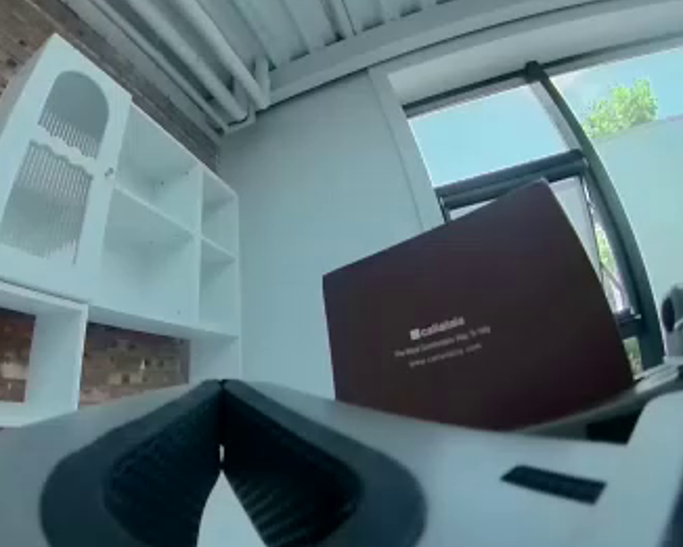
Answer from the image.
Input: How far is the spot at pixel [126, 384] from where the picture was taken in centimeters?
Output: 93
Input: Does the spot at pixel [223, 147] appear deeper in the image than the point at [53, 172]?
Output: Yes.
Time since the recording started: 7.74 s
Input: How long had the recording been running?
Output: 7.74 s
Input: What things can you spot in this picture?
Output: Shelving unit, box, window, brick wall, ceiling pipes, tree, gripper
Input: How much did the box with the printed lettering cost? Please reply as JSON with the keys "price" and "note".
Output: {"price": null, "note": "The photo doesn't show what the box cost, so I can't tell."}
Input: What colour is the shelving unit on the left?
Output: The shelving unit is white.
